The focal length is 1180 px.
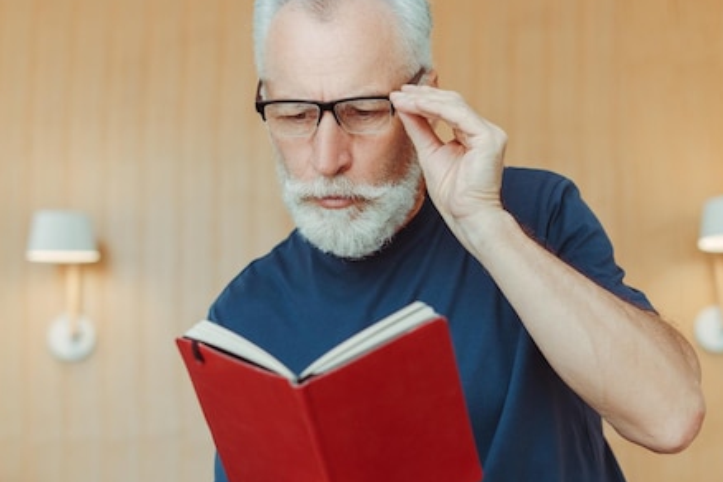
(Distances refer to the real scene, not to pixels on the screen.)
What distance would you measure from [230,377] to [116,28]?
2281 mm

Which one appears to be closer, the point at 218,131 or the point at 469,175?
the point at 469,175

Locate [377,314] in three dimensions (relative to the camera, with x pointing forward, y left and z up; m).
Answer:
(1.34, -0.02, -0.08)

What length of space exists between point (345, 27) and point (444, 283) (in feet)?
1.02

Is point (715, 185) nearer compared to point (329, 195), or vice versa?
point (329, 195)

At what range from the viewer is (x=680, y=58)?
3.14 m

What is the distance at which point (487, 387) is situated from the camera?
50.0 inches

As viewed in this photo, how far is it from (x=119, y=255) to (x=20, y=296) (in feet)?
0.85

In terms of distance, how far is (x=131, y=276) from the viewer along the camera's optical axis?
9.77ft

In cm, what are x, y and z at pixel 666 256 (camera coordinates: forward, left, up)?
(303, -79, -4)

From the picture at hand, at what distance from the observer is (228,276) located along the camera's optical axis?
9.75ft

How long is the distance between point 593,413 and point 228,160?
1.86 m

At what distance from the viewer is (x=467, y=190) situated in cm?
119

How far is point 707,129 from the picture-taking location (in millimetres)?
3103

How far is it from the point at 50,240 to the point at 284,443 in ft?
6.50

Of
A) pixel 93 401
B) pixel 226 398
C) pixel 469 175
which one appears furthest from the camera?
pixel 93 401

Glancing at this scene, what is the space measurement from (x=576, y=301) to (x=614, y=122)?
6.77ft

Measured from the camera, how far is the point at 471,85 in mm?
3109

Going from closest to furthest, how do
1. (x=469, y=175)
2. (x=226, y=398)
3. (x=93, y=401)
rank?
(x=226, y=398) → (x=469, y=175) → (x=93, y=401)

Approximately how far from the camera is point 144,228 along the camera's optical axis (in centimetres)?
300

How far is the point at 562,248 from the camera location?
52.4 inches

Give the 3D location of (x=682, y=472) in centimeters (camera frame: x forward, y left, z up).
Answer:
(293, -81, -59)

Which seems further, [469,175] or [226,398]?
[469,175]
